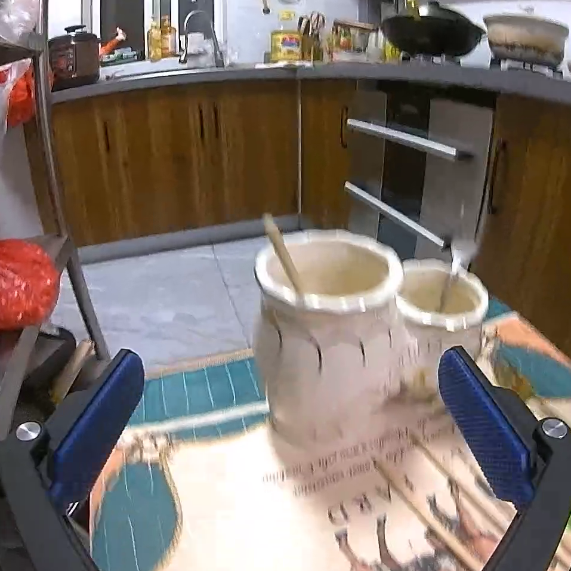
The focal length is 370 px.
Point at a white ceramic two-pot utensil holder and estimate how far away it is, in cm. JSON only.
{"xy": [333, 349], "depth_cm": 18.4}
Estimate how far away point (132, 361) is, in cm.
10.4
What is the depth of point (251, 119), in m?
1.477
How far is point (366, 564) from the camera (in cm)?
15.3
